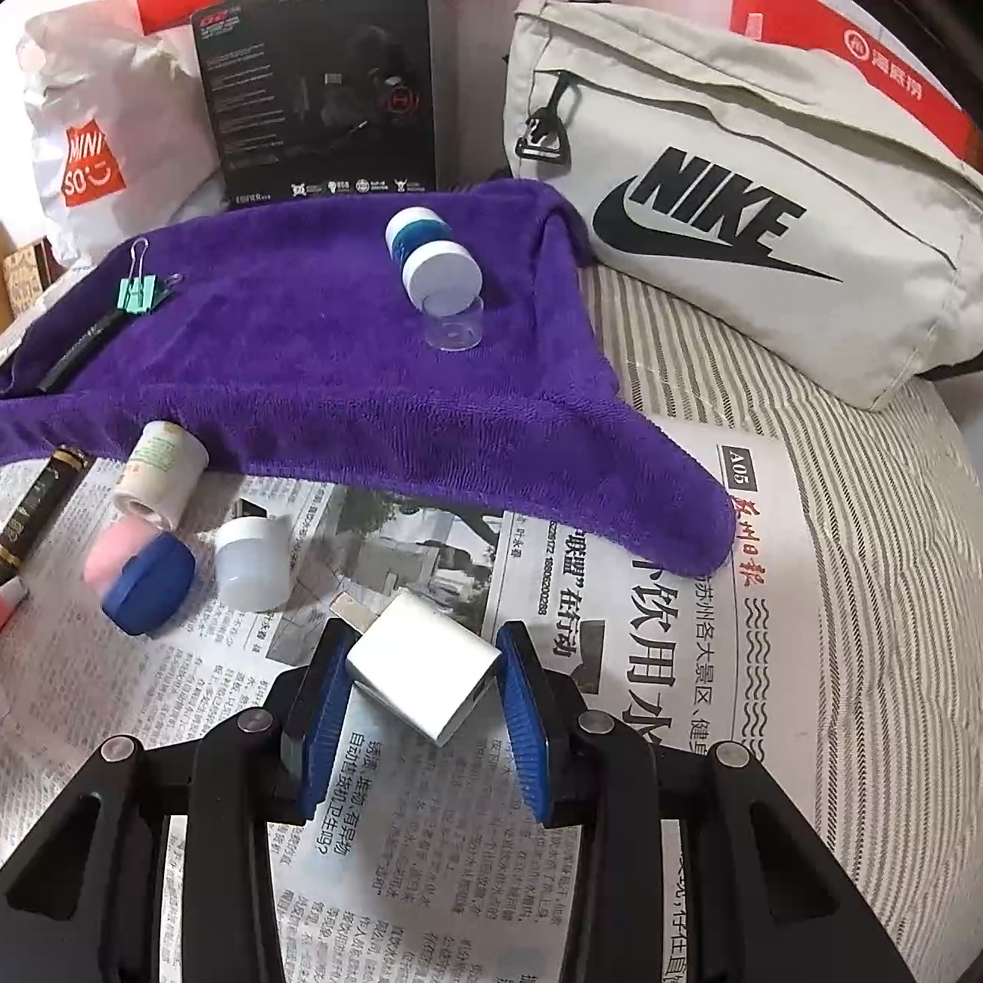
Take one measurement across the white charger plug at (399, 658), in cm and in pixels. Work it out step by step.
Actual size ≈ 2.5 cm
Endpoints: (372, 696), (437, 608)
Apparent size = sqrt((437 - 372)^2 + (696 - 608)^2) = 109 px
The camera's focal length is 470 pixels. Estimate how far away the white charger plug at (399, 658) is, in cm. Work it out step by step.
Distance from the camera = focal length * actual size / apparent size = 470 * 2.5 / 109 = 10.8 cm
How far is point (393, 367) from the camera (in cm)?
19.2
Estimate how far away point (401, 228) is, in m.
0.213
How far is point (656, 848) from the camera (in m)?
0.047
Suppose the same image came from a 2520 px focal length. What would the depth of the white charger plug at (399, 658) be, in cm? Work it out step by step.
Distance from the camera = focal length * actual size / apparent size = 2520 * 2.5 / 109 = 57.8 cm
